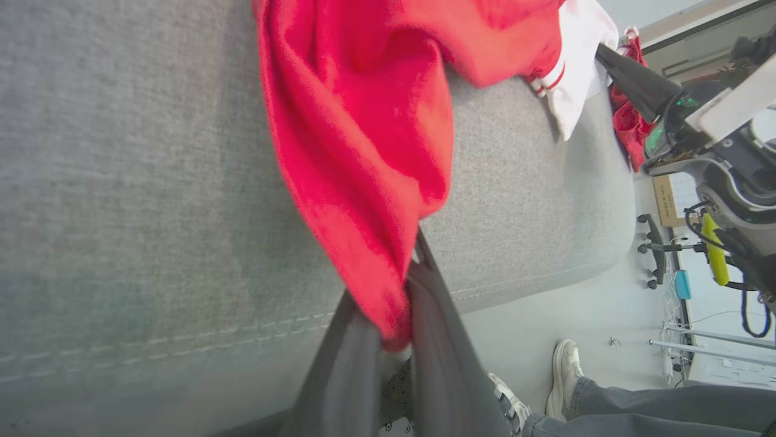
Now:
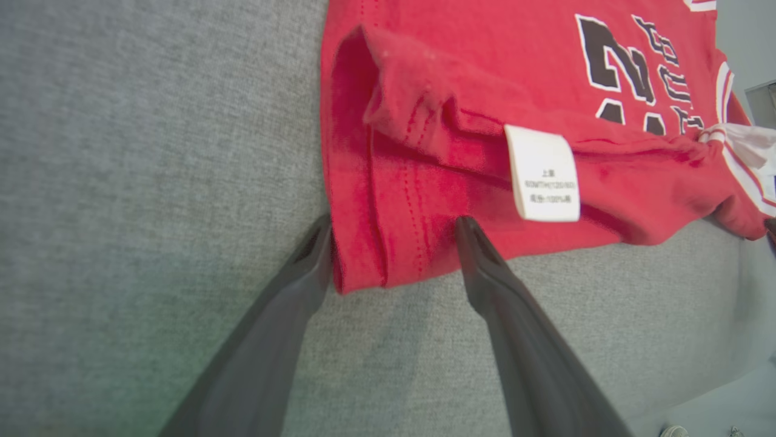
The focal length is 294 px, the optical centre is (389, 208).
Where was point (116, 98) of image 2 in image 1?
out of view
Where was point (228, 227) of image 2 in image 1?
out of view
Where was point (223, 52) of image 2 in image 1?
out of view
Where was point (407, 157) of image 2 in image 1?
out of view
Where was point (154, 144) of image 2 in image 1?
out of view
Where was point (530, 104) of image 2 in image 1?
out of view
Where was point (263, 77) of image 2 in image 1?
out of view
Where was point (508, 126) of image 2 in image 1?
out of view
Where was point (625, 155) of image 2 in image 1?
out of view
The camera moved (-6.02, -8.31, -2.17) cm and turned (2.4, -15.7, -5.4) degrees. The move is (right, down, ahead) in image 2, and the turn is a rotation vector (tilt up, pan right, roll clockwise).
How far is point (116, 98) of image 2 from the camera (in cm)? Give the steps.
Same point in image 1: out of view, so can't triangulate
Estimated depth ≈ 7.2 cm
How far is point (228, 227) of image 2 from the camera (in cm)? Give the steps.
Same point in image 1: out of view, so can't triangulate
Estimated depth ≈ 8.2 cm
